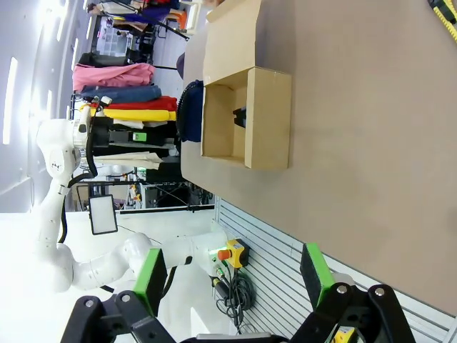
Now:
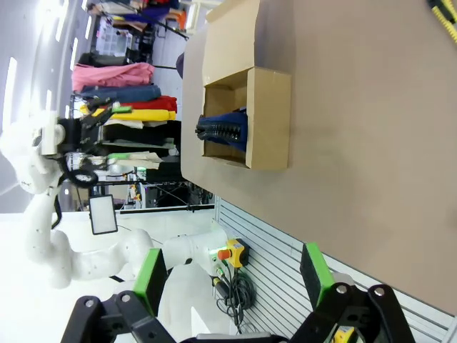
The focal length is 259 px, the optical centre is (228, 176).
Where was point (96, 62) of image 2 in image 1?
[96, 62]
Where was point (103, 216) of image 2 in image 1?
[103, 216]
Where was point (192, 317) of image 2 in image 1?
[192, 318]
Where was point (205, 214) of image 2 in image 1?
[205, 214]
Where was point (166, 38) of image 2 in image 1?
[167, 39]
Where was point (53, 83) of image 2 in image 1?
[53, 83]
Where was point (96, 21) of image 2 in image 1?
[96, 21]
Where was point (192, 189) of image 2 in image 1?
[192, 190]
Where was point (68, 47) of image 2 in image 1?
[68, 47]
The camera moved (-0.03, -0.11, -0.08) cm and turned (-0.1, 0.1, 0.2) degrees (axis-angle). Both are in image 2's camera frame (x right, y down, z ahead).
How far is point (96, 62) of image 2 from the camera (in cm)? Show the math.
Same point in image 1: (96, 62)
Lens distortion: too large to triangulate
Depth by eye ≈ 176.5 cm
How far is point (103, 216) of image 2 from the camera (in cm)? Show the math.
Same point in image 1: (103, 216)
Lens distortion: too large to triangulate
Depth by eye ≈ 109.5 cm
